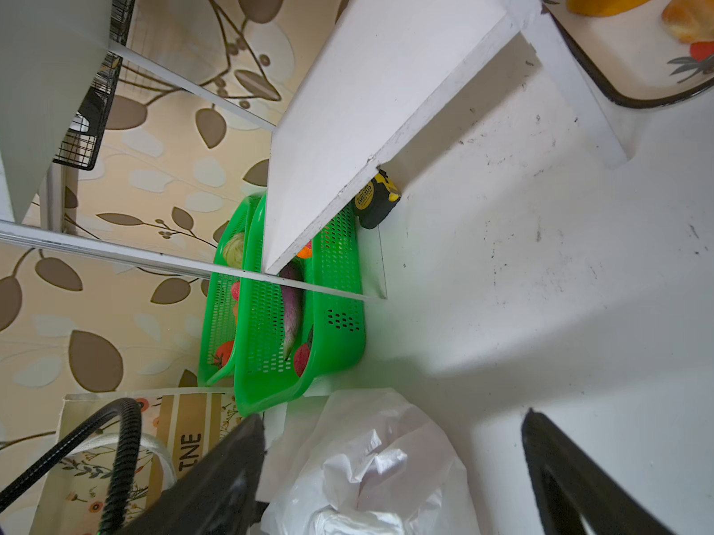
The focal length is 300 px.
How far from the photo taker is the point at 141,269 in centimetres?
90.6

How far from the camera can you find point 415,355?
1.113ft

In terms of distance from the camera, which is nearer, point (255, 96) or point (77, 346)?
point (255, 96)

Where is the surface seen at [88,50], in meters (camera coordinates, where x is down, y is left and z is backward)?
(-0.163, 0.212, -0.268)

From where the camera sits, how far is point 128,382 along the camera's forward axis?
2.566ft

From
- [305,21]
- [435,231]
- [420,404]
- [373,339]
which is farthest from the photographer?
[305,21]

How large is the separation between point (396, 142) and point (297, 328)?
1.440 ft

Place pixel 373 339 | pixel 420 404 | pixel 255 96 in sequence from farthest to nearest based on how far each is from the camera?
pixel 255 96 → pixel 373 339 → pixel 420 404

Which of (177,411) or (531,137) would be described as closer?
(531,137)

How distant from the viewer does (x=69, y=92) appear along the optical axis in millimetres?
252

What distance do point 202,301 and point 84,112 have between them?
0.63 m

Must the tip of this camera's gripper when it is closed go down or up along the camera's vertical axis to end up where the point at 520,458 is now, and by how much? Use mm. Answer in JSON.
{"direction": "down", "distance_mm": 95}

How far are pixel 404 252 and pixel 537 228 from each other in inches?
6.69

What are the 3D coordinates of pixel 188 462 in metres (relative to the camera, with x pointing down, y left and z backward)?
(0.308, 0.278, -0.555)

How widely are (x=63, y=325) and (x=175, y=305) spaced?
20.9cm

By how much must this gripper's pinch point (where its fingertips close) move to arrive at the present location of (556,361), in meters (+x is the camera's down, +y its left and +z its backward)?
(0.021, -0.146, -0.124)

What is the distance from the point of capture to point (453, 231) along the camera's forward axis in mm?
329

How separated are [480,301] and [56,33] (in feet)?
1.15

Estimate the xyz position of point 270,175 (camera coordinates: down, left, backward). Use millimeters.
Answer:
(-103, 99, -372)

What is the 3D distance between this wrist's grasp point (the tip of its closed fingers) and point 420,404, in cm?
25.1

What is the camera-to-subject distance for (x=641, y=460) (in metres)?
0.17

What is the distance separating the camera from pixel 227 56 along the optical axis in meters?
0.50

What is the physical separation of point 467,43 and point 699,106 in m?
0.18

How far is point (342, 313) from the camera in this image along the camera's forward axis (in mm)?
400

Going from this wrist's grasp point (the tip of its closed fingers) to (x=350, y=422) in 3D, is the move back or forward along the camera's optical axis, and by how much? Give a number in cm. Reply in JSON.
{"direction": "forward", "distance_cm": 17.0}

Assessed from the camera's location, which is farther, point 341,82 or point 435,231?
point 435,231

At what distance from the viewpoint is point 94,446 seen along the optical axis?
19.21 inches
